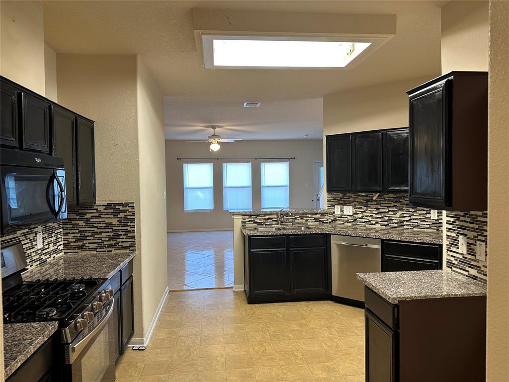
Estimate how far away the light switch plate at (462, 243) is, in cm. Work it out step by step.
Edges: (462, 235), (462, 254)
Actual span: about 12.6 cm
Span in the image = 254 - 235 = 19 px
Focal length: about 340 px
Distance from the camera = focal length * actual span / span in the image = 340 * 12.6 / 19 = 225.5 cm
